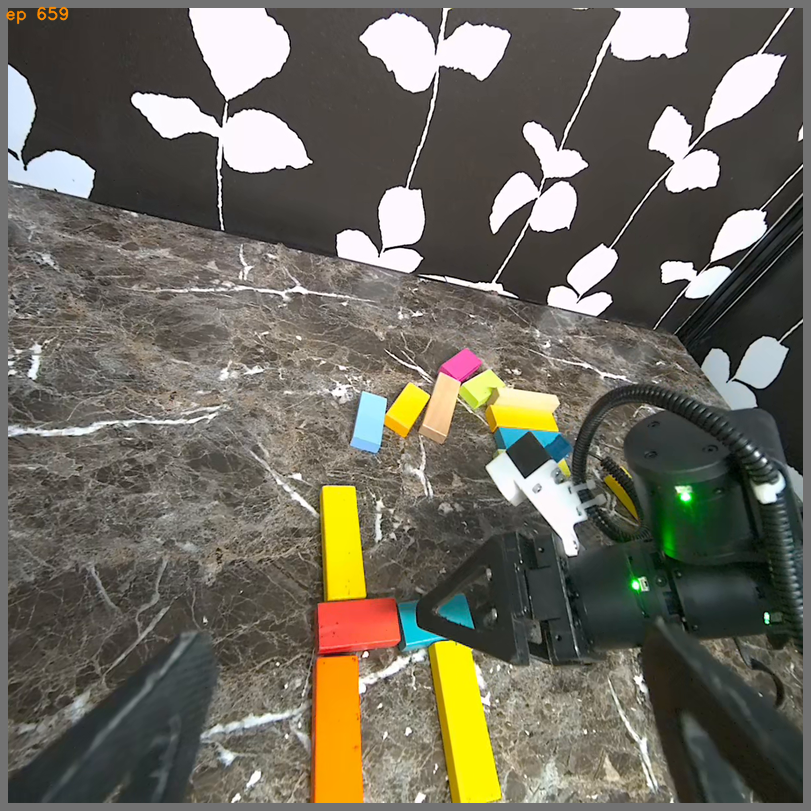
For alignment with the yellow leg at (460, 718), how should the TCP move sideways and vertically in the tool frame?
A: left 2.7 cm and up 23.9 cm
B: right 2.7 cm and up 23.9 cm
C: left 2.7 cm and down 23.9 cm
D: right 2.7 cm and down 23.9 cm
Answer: D: right 2.7 cm and down 23.9 cm
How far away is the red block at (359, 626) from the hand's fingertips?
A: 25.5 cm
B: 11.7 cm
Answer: A: 25.5 cm
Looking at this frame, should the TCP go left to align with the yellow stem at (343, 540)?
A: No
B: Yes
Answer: B: Yes
